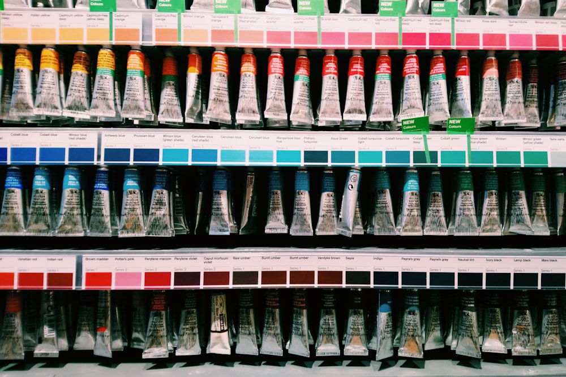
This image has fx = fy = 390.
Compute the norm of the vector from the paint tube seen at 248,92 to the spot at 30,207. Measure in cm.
23.8

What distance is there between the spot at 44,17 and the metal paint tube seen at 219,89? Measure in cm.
17.8

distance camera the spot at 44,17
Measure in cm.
36.6

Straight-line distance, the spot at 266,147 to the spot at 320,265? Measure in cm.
12.4

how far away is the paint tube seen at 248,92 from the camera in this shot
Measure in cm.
37.9

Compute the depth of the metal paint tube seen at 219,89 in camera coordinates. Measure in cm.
37.8

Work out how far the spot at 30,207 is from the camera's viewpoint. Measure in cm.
37.3

